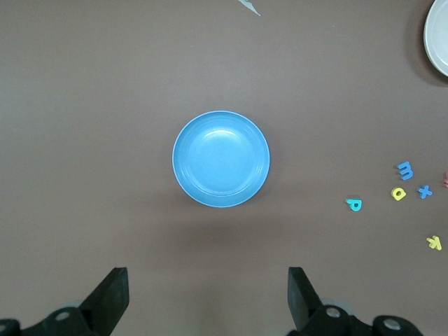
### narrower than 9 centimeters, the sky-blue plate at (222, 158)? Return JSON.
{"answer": false}

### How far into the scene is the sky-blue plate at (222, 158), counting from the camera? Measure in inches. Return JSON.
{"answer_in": 22.3}

